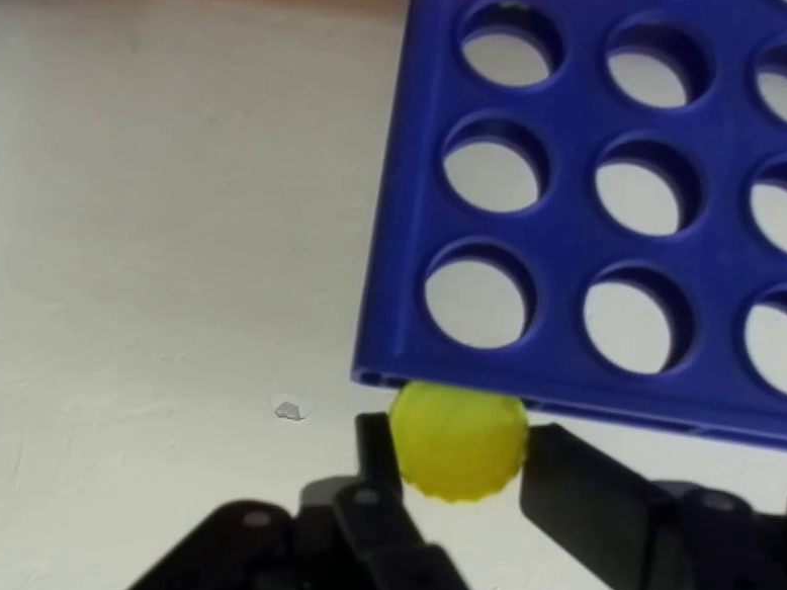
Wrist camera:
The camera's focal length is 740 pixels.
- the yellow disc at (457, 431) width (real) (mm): 29
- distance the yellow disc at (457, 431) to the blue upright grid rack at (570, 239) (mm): 51
